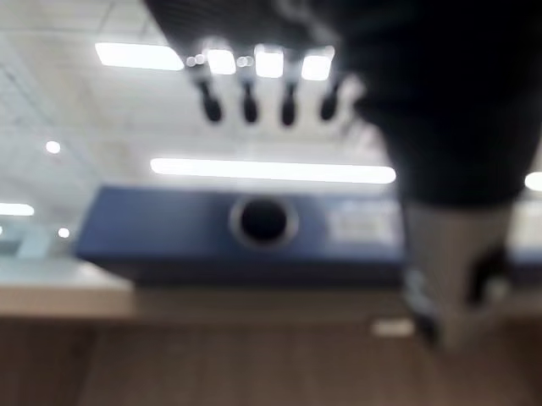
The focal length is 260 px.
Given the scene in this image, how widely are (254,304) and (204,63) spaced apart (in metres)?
0.151

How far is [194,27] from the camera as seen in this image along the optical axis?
3.91 inches

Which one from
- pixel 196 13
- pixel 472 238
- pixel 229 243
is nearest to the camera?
pixel 472 238

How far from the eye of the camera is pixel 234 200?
151 millimetres

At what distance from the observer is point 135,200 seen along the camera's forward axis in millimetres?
146

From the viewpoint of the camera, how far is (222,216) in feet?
0.486

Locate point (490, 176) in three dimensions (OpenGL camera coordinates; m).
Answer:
(0.078, 0.015, -0.096)

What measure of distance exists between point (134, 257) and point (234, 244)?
5.2 cm

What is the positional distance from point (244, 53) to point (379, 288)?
0.561ft

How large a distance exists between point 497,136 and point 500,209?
0.099 feet

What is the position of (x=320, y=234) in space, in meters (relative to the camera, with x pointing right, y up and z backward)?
(0.026, -0.010, -0.153)

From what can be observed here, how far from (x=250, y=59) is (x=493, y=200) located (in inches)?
4.48

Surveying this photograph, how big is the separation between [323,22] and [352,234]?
0.385ft

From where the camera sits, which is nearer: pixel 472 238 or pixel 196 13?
pixel 472 238

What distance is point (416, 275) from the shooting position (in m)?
0.071

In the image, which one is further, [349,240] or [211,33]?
[349,240]

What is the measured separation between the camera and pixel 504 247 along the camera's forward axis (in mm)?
58

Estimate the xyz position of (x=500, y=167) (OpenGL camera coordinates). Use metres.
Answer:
(0.080, 0.018, -0.095)

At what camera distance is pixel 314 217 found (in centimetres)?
15.6

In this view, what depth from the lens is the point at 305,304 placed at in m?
0.191

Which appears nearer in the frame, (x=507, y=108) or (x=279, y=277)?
(x=507, y=108)

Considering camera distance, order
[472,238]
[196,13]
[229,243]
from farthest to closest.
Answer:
1. [229,243]
2. [196,13]
3. [472,238]

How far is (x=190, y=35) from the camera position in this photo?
10.2cm
